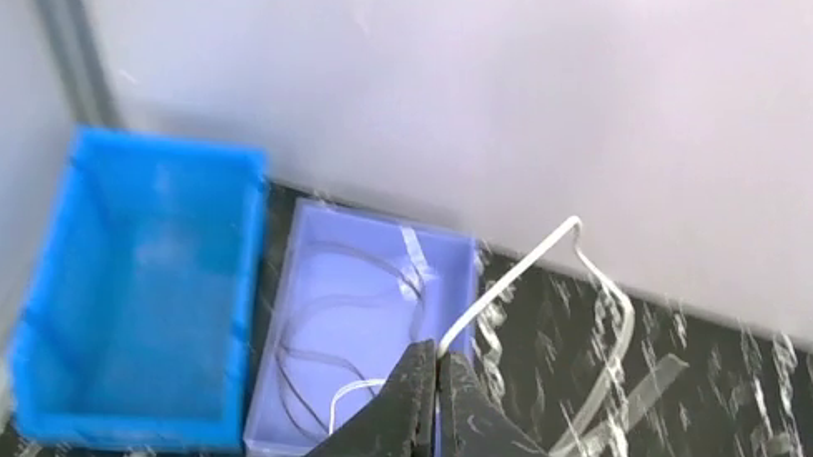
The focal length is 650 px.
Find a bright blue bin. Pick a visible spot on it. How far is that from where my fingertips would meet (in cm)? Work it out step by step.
Where the fingertips would meet: at (442, 364), depth ≈ 14.9 cm
Bright blue bin: at (128, 353), depth ≈ 55.4 cm
Forward = object depth - fingertip depth = 55.4 - 14.9 = 40.5 cm
Right of the fingertips ≈ -27.5 cm
Down from the fingertips ≈ 4.3 cm
Distance = √(forward² + right² + down²) = √(40.5² + (-27.5)² + 4.3²) = 49.1 cm
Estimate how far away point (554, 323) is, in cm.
68.3
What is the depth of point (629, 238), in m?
0.649
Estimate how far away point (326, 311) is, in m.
0.618
